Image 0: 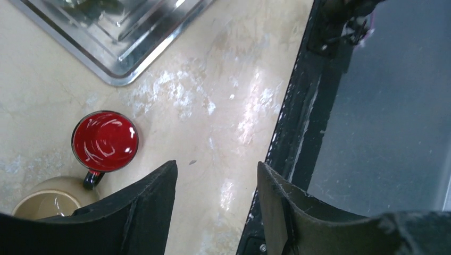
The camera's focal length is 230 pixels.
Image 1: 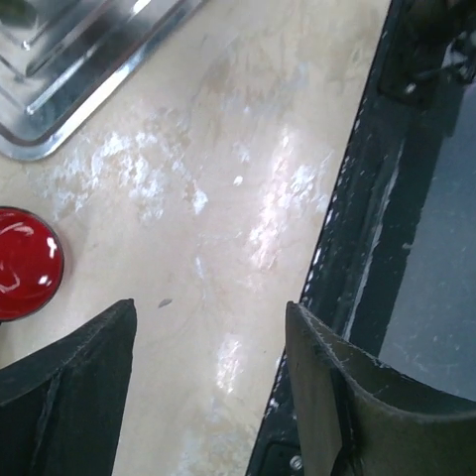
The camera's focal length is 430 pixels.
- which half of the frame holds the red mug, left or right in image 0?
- left
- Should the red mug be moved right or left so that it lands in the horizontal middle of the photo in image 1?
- right
